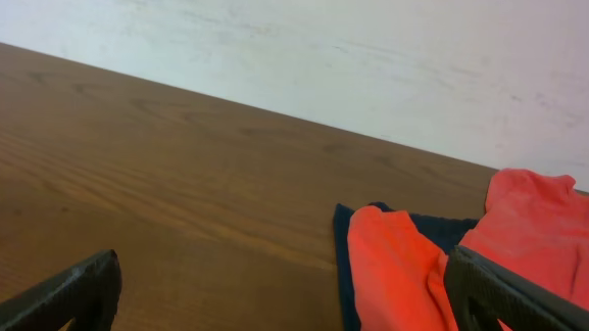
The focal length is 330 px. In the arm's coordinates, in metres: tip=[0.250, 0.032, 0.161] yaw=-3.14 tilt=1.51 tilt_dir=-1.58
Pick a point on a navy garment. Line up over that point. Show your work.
Navy garment: at (442, 230)
Going straight down, the gripper lands: below the picture
Gap right in the picture ~ 0.216 m
Gap up in the picture ~ 0.234 m
Picture right, in the arm's axes = (cos(yaw), sin(yaw)) = (cos(-3.14), sin(-3.14)) = (-1.000, -0.002)
Picture up, in the arm's axes = (-sin(yaw), cos(yaw)) = (0.002, -1.000)
Move = gap right * picture right + gap up * picture up = 0.216 * (-1.000, -0.002) + 0.234 * (0.002, -1.000) = (-0.216, -0.234) m
New position = tip + move = (0.250, 0.032) + (-0.216, -0.234) = (0.034, -0.202) m
Distance to move = sqrt((-0.216)**2 + (-0.234)**2) = 0.318 m
Lined up before the move (within 0.02 m)? 0.318 >= 0.02, so no
